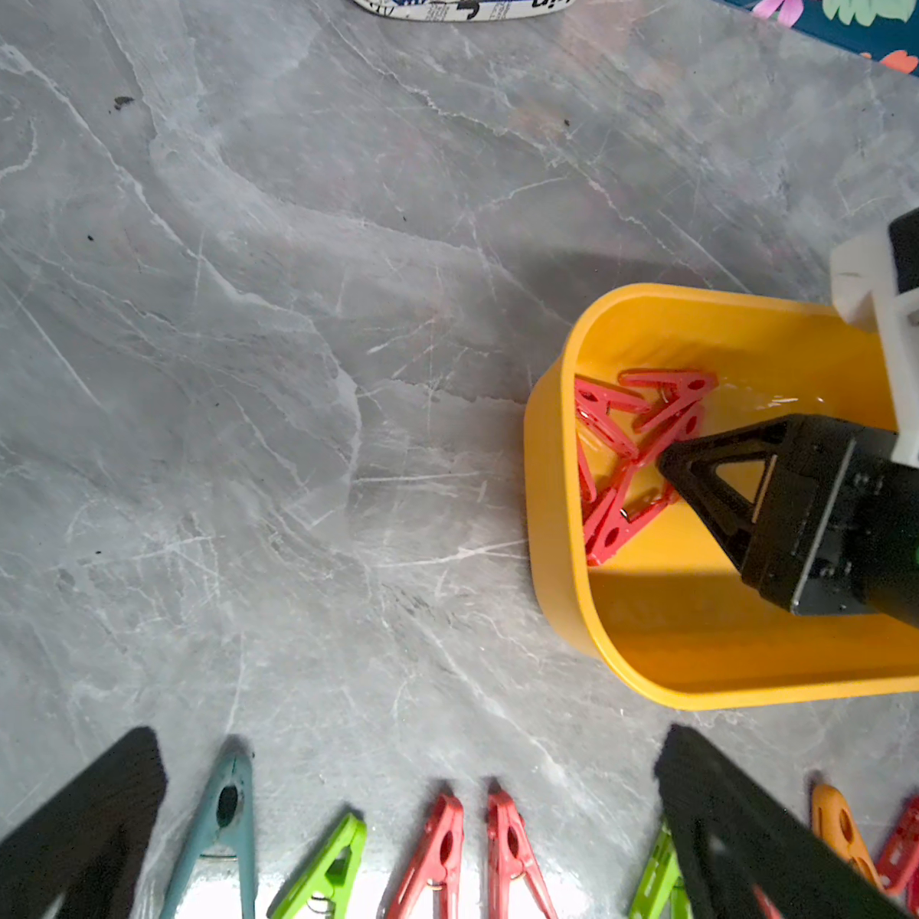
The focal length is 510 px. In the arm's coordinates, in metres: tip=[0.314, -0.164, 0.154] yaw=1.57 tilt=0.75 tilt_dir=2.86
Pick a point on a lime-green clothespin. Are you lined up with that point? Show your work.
Lime-green clothespin: at (330, 875)
Going straight down, the gripper lands at: (341, 664)
Offset right in the image ≈ -0.001 m
Offset up in the image ≈ -0.077 m
Image right, in the arm's axes = (cos(yaw), sin(yaw)) = (cos(1.57), sin(1.57)) = (0.001, 1.000)
Image up, in the arm's axes = (-sin(yaw), cos(yaw)) = (-1.000, 0.001)
Move = offset right × image right + offset up × image up = -0.001 × (0.001, 1.000) + (-0.077) × (-1.000, 0.001) = (0.077, -0.001) m
Goal = tip + move = (0.314, -0.164) + (0.077, -0.001) = (0.391, -0.165) m
Distance to move = √(0.077² + (-0.001)²) = 0.077 m
Lined up (within 0.02 m)? 0.077 ≥ 0.02, so no
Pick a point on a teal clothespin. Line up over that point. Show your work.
Teal clothespin: at (223, 831)
Going straight down, the gripper lands at: (341, 664)
Offset right in the image ≈ -0.044 m
Offset up in the image ≈ -0.058 m
Image right, in the arm's axes = (cos(yaw), sin(yaw)) = (cos(1.57), sin(1.57)) = (0.001, 1.000)
Image up, in the arm's axes = (-sin(yaw), cos(yaw)) = (-1.000, 0.001)
Move = offset right × image right + offset up × image up = -0.044 × (0.001, 1.000) + (-0.058) × (-1.000, 0.001) = (0.058, -0.044) m
Goal = tip + move = (0.314, -0.164) + (0.058, -0.044) = (0.372, -0.208) m
Distance to move = √(0.058² + (-0.044)²) = 0.073 m
Lined up to begin with (within 0.02 m)? 0.073 ≥ 0.02, so no
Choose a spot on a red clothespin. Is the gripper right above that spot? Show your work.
Red clothespin: at (514, 859)
Going straight down, the gripper lands at: (341, 664)
Offset right in the image ≈ 0.075 m
Offset up in the image ≈ -0.075 m
Image right, in the arm's axes = (cos(yaw), sin(yaw)) = (cos(1.57), sin(1.57)) = (0.001, 1.000)
Image up, in the arm's axes = (-sin(yaw), cos(yaw)) = (-1.000, 0.001)
Move = offset right × image right + offset up × image up = 0.075 × (0.001, 1.000) + (-0.075) × (-1.000, 0.001) = (0.075, 0.075) m
Goal = tip + move = (0.314, -0.164) + (0.075, 0.075) = (0.389, -0.089) m
Distance to move = √(0.075² + 0.075²) = 0.106 m
Lined up (within 0.02 m)? 0.106 ≥ 0.02, so no
